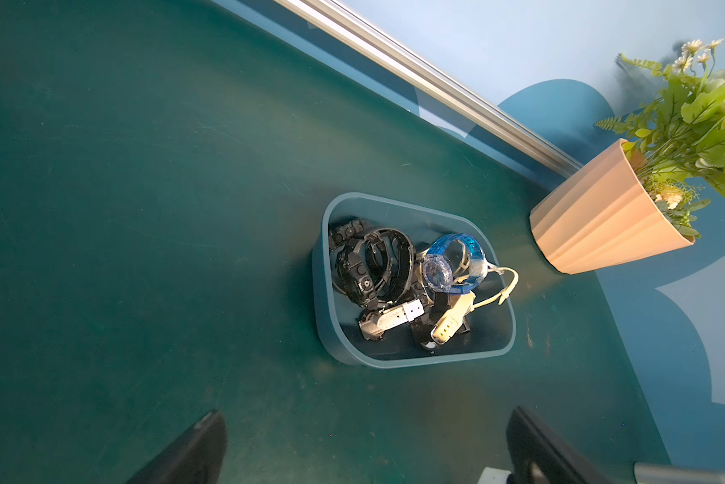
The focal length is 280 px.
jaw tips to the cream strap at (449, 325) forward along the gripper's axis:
17 cm
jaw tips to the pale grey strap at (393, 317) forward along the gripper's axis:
15 cm
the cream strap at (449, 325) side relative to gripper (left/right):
right
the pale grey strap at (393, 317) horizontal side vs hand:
right
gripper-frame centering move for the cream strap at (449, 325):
9 cm right, then 12 cm down
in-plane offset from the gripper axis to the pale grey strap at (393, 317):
2 cm right, then 9 cm down
